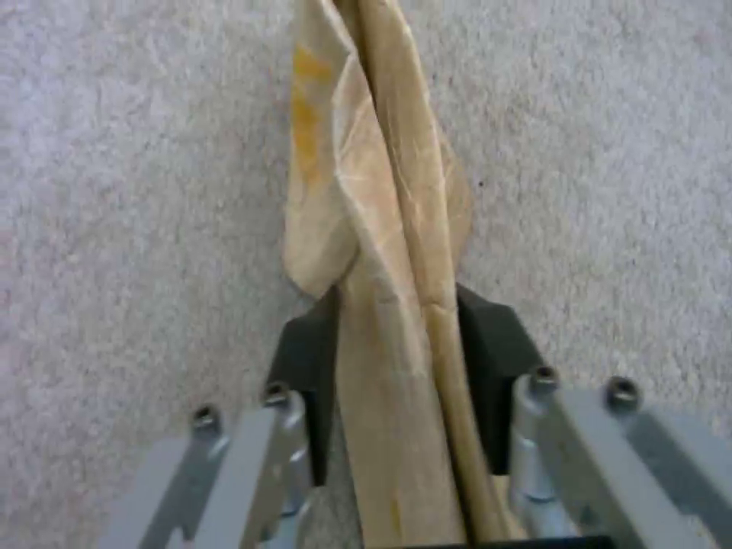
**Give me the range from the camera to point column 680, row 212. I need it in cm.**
16.6 cm

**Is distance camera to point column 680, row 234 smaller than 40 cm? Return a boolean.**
true

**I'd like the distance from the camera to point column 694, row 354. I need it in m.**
0.157 m

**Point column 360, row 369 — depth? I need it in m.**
0.116 m

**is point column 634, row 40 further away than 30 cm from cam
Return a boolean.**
false

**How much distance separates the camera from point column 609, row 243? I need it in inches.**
6.2 in

